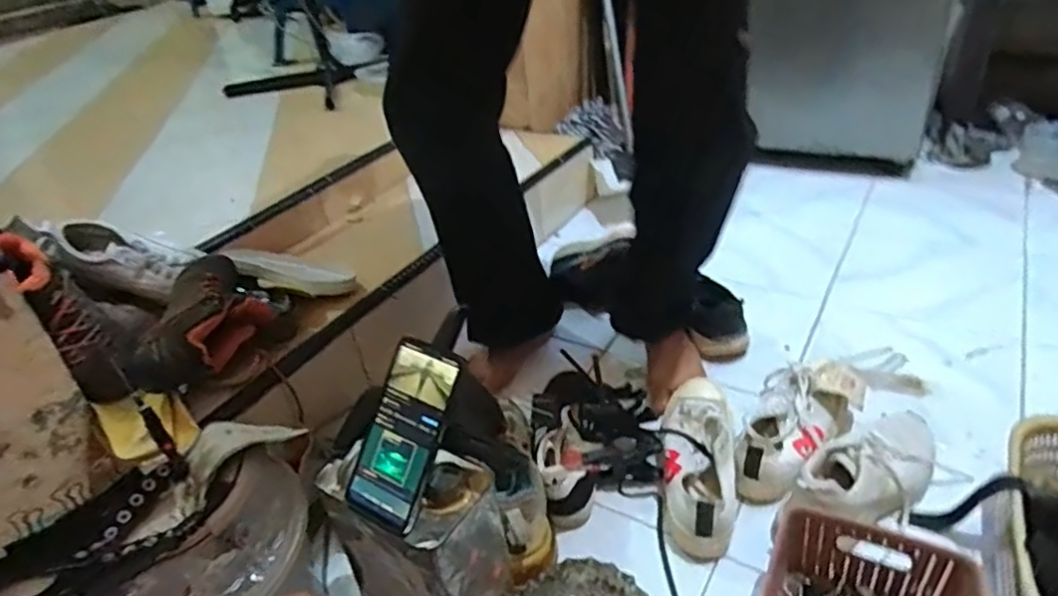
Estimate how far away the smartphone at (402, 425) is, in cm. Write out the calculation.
Edges: (437, 351), (375, 520)
Actual size parallel to the image plane ≈ 16.7 cm
Apparent size = √((437 − 375)² + (520 − 351)²) = 180 px
Focal length ≈ 660 px
Depth = focal length × actual size / apparent size = 660 × 16.7 / 180 = 61.2 cm
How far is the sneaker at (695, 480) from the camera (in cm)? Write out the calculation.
Edges: (696, 377), (702, 562)
Actual size parallel to the image plane ≈ 24.6 cm
Apparent size = √((702 − 696)² + (562 − 377)²) = 185 px
Depth = focal length × actual size / apparent size = 660 × 24.6 / 185 = 87.8 cm
